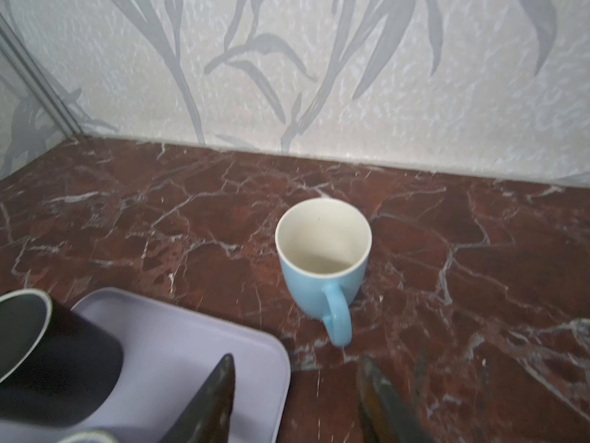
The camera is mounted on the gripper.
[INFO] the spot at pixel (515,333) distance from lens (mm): 249
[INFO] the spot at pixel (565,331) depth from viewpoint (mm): 247
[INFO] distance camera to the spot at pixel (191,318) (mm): 277
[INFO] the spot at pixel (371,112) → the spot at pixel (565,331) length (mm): 360
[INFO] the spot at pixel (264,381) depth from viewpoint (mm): 234
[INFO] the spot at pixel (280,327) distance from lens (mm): 271
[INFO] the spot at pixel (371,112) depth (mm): 432
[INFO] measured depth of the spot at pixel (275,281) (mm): 309
